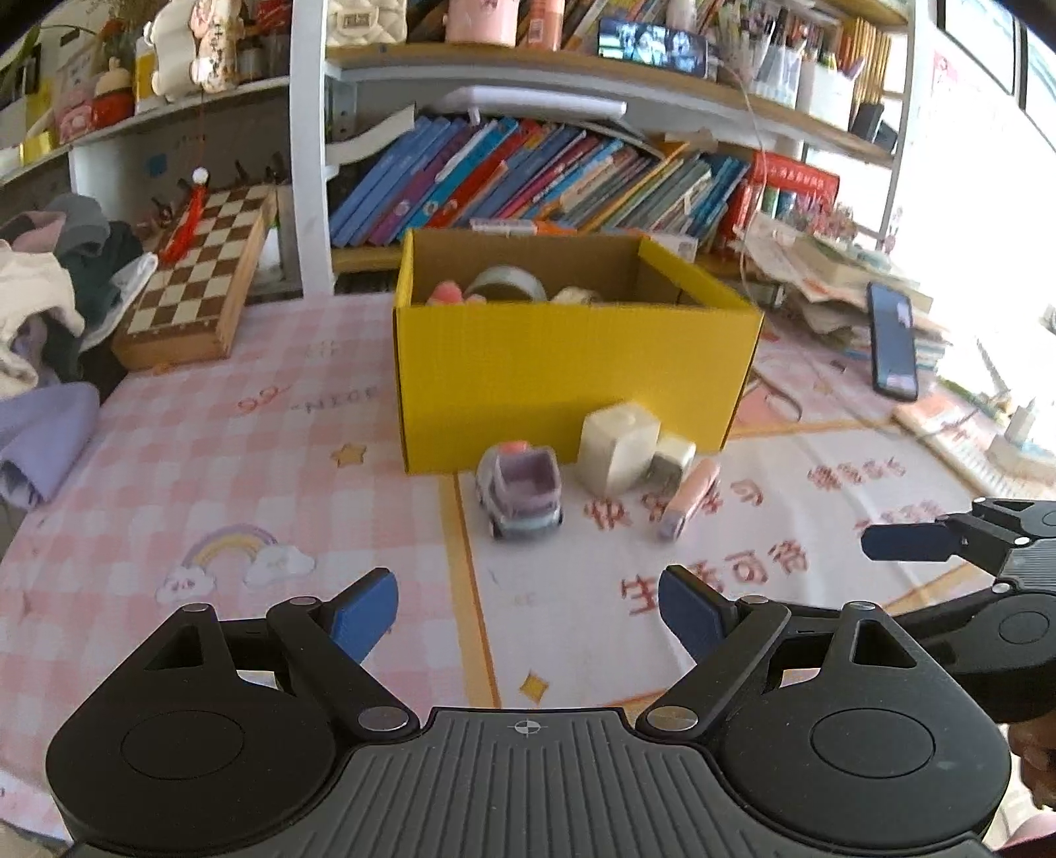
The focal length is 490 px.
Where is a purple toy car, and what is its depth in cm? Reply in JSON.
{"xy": [522, 492], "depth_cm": 27.7}
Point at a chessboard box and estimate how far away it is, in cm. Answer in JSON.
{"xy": [198, 284], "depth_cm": 42.3}
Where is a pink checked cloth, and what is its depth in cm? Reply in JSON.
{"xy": [231, 462], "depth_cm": 31.4}
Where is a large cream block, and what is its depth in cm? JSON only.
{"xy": [618, 449], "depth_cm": 29.0}
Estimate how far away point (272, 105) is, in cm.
60.3
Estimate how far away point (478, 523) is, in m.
0.292
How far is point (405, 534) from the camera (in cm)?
28.0
